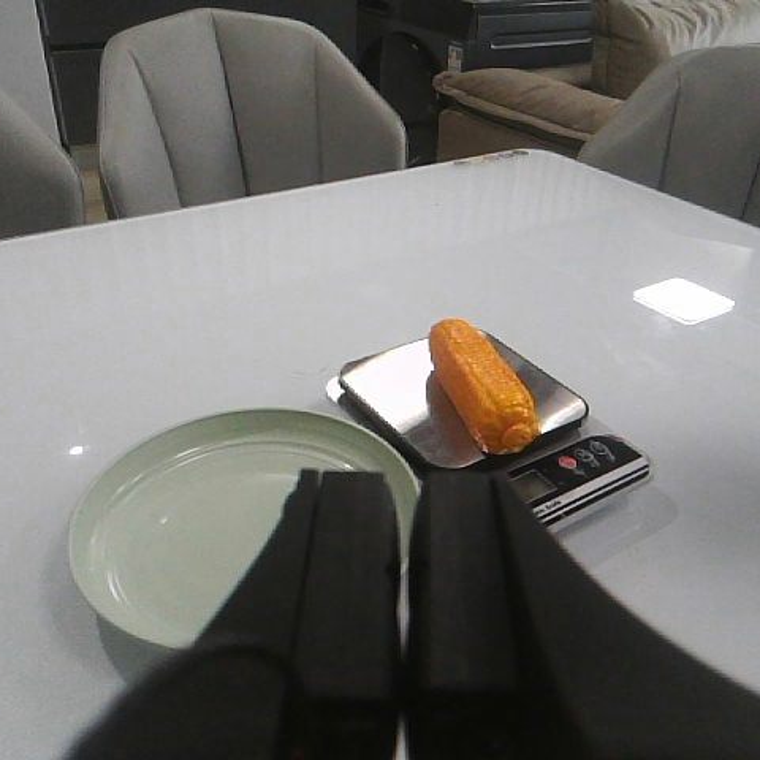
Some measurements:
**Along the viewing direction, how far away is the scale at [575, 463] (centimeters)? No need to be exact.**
about 51 centimeters

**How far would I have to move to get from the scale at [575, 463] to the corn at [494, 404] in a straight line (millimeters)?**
about 78 millimeters

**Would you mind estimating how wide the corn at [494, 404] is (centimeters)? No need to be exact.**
about 4 centimeters

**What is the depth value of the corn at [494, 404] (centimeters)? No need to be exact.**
about 47 centimeters

